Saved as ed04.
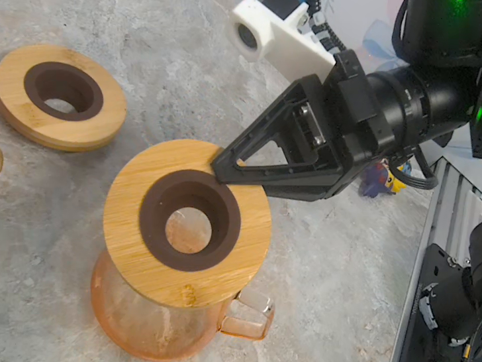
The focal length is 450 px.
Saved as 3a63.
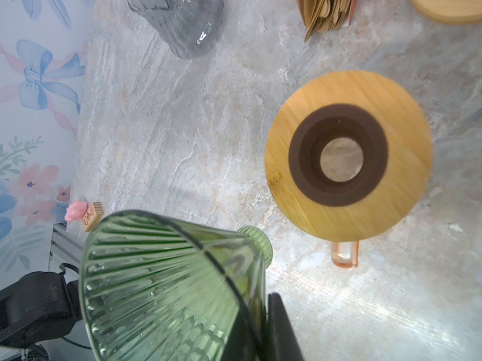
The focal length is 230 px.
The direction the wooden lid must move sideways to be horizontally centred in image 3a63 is left.
